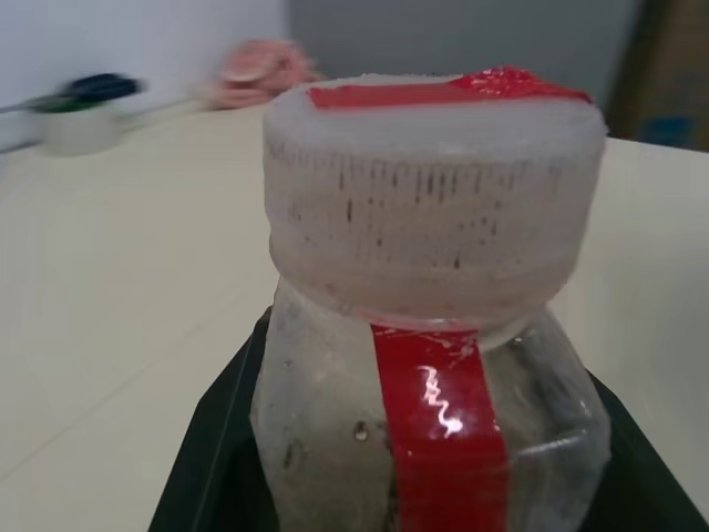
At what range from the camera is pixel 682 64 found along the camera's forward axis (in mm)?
790

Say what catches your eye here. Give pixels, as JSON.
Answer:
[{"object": "pale cap", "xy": [433, 188]}]

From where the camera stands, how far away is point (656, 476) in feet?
0.199

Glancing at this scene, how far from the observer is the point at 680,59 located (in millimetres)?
787

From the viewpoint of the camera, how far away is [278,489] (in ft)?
0.202

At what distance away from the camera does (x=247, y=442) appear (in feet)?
0.198

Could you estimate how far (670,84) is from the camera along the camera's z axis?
0.801m

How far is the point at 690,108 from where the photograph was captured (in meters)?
0.806

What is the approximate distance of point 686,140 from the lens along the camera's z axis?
82.5cm
